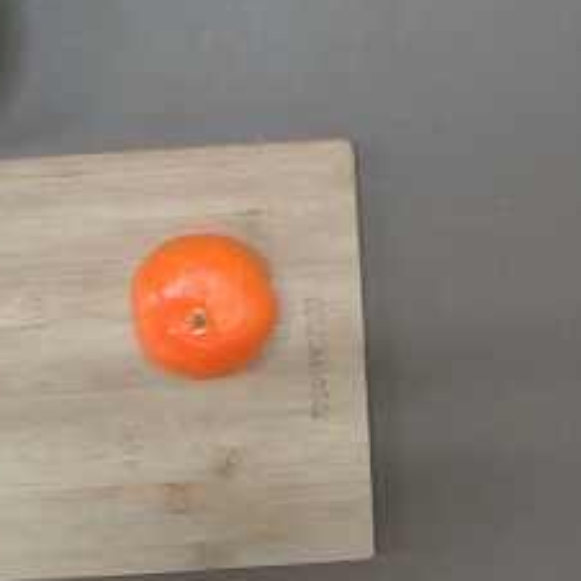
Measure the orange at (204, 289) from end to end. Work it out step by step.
Actual span ≈ 7.2 cm
Edge pixels: (204, 235), (204, 376)
Span in pixels = 376 - 235 = 141 px
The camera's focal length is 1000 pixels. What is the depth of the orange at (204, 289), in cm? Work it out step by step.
Distance from the camera = focal length * actual span / span in pixels = 1000 * 7.2 / 141 = 51.1 cm
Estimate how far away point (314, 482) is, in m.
0.566
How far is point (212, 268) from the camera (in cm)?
49.5
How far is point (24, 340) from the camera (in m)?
0.548
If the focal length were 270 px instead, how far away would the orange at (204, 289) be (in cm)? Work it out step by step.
Distance from the camera = focal length * actual span / span in pixels = 270 * 7.2 / 141 = 13.8 cm
